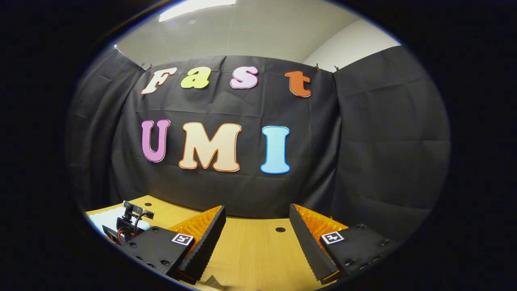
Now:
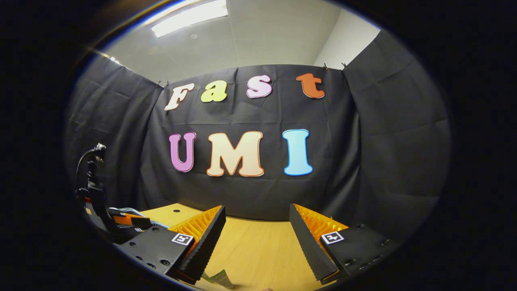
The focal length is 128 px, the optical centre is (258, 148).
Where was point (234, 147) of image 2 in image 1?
[210, 139]
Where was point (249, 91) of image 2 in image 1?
[232, 81]
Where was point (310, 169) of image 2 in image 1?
[287, 168]
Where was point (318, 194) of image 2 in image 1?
[292, 194]
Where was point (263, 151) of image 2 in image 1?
[240, 145]
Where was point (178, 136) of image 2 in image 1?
[152, 122]
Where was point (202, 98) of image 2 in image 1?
[182, 84]
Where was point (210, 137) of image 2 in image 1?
[185, 126]
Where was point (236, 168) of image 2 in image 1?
[210, 161]
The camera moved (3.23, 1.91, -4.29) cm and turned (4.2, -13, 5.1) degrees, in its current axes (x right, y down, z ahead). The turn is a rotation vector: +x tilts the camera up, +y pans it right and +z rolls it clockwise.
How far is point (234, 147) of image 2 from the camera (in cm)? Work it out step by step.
Same point in image 1: (210, 139)
Lens distortion: small
Without the rotation = (210, 139) rotated by (-4.2, 13, -5.1) degrees = (241, 151)
Parallax in x = 241 - 234 = 7 px, too small to triangulate
Estimated depth ~ 79.0 cm
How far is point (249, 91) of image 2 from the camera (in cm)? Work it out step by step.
Same point in image 1: (232, 81)
Lens distortion: too large to triangulate
Estimated depth ~ 86.6 cm
